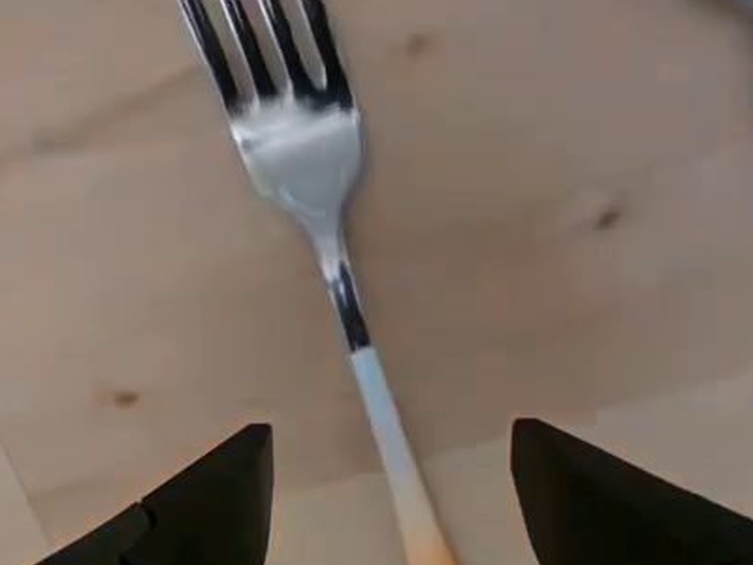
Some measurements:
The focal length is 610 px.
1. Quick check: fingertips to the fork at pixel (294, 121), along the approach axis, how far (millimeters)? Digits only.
34
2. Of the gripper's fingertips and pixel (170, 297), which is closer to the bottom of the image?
the gripper's fingertips
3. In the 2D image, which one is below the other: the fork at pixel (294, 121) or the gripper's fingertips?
the gripper's fingertips
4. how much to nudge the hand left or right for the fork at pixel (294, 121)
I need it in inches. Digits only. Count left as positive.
+0.7
